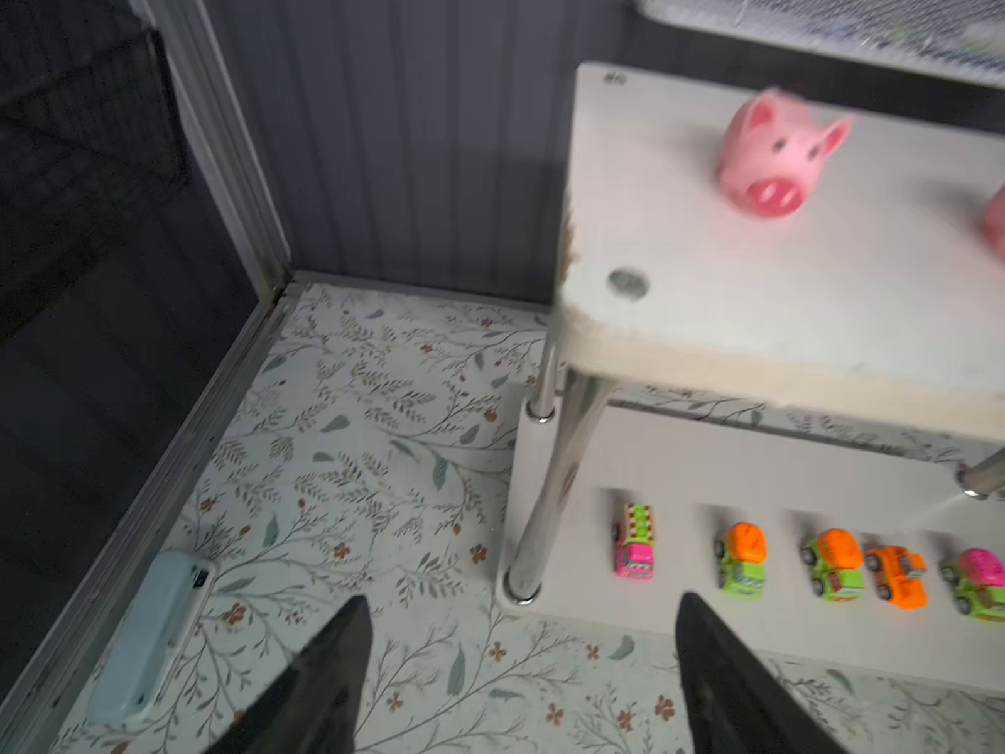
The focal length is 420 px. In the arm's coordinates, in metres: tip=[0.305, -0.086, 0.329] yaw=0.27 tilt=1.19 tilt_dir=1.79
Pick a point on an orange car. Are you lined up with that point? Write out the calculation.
Orange car: at (897, 567)
Spot straight below the gripper: (477, 731)
Offset right in the picture ≈ 0.345 m
Offset up in the picture ≈ 0.094 m
Picture right, in the arm's axes = (cos(yaw), sin(yaw)) = (cos(0.27), sin(0.27)) = (0.964, 0.267)
Picture up, in the arm's axes = (-sin(yaw), cos(yaw)) = (-0.267, 0.964)
Move = offset right · picture right + offset up · picture up = 0.345 · (0.964, 0.267) + 0.094 · (-0.267, 0.964) = (0.307, 0.183) m
Target = tip + move = (0.305, -0.086) + (0.307, 0.183) = (0.612, 0.097) m
Length of the move = √(0.307² + 0.183²) = 0.357 m
Lined up (within 0.02 m)? 0.357 ≥ 0.02, so no
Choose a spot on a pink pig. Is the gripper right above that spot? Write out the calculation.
Pink pig: at (776, 152)
Spot straight below the gripper: (477, 731)
Offset right in the picture ≈ 0.079 m
Offset up in the picture ≈ 0.117 m
Picture right, in the arm's axes = (cos(yaw), sin(yaw)) = (cos(0.27), sin(0.27)) = (0.964, 0.267)
Picture up, in the arm's axes = (-sin(yaw), cos(yaw)) = (-0.267, 0.964)
Move = offset right · picture right + offset up · picture up = 0.079 · (0.964, 0.267) + 0.117 · (-0.267, 0.964) = (0.045, 0.134) m
Target = tip + move = (0.305, -0.086) + (0.045, 0.134) = (0.350, 0.048) m
Length of the move = √(0.045² + 0.134²) = 0.141 m
Lined up (within 0.02 m)? 0.141 ≥ 0.02, so no
